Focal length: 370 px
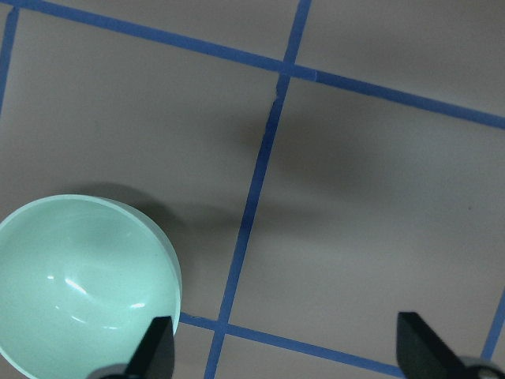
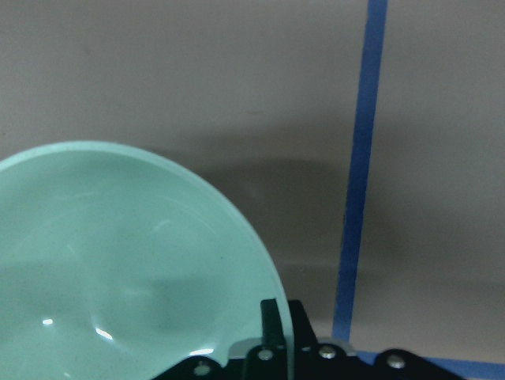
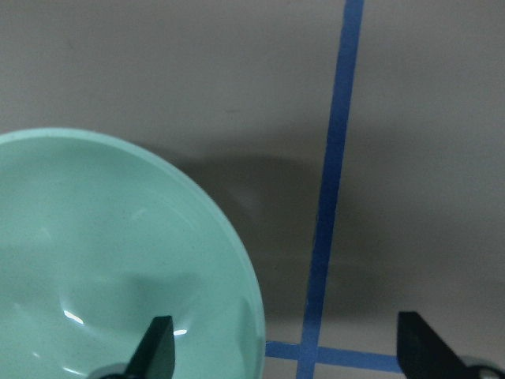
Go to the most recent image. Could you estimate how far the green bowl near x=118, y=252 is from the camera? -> Roughly 193 mm.
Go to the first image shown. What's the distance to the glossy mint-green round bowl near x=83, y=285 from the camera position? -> Roughly 319 mm.
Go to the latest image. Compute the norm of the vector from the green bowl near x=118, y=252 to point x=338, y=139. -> Roughly 130 mm.
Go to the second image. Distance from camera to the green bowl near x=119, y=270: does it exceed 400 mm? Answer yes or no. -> No.
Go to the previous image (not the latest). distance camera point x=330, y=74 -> Roughly 184 mm.
